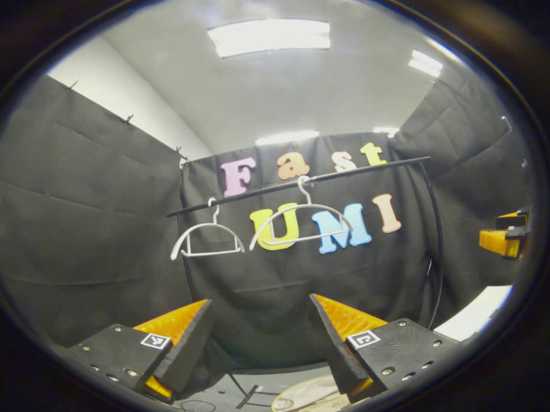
Can you measure the spot at pixel (322, 130) to the spot at pixel (107, 161)? (Unit: mm) Best guess: 3084 millimetres.
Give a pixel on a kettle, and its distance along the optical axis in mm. The camera can't see the kettle from here.
Do you think the spot at pixel (217, 115) or the spot at pixel (148, 151) is closer to the camera? The spot at pixel (148, 151) is nearer.
